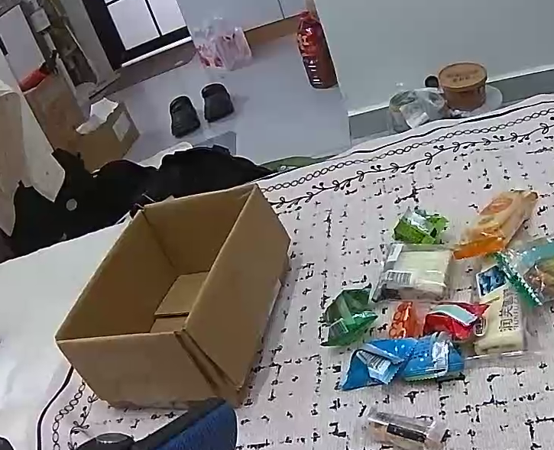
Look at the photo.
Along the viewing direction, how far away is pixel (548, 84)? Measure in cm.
It's about 152.3 cm away.
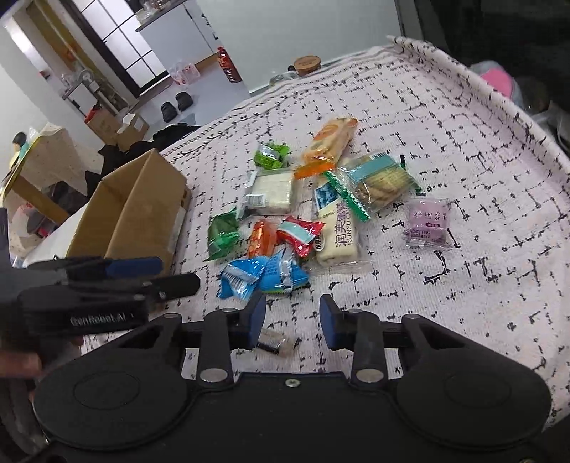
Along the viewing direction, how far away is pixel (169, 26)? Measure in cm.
It's about 163.5 cm away.
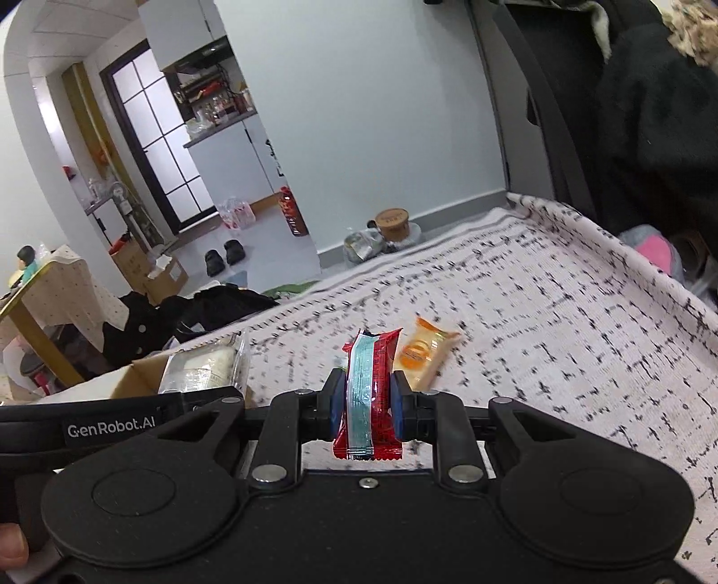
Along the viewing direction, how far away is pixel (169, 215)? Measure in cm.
It's about 278.7 cm away.
